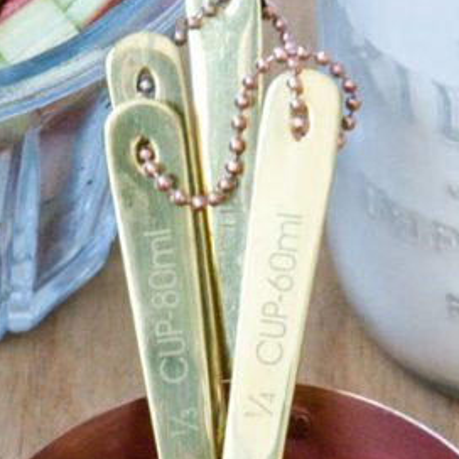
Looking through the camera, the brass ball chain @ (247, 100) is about 0.46 m away.
